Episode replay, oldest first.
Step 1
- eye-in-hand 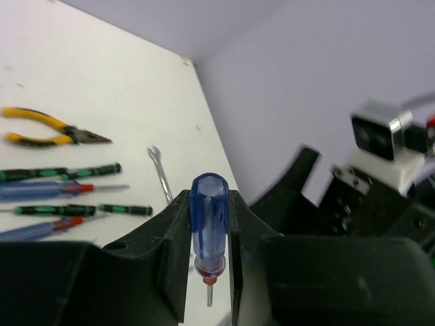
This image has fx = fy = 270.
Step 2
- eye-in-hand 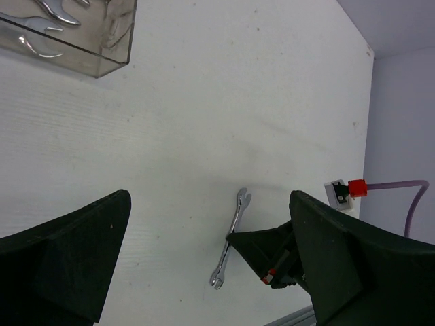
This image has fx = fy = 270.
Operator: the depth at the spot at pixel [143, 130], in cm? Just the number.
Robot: 29.4
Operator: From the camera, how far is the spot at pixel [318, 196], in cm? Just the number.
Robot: 58.6
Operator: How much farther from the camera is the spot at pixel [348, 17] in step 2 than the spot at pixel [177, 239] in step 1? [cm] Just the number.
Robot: 55.9
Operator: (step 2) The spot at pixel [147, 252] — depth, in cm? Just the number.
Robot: 30.4
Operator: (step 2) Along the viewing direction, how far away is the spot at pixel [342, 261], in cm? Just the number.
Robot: 8.6
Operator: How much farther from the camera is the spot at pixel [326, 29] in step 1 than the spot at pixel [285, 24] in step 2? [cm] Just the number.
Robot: 24.4
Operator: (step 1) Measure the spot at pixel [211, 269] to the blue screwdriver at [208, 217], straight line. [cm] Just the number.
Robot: 4.4
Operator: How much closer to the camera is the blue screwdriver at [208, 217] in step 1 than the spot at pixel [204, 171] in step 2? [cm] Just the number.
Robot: 22.3
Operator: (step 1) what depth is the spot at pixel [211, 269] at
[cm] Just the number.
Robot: 15.9
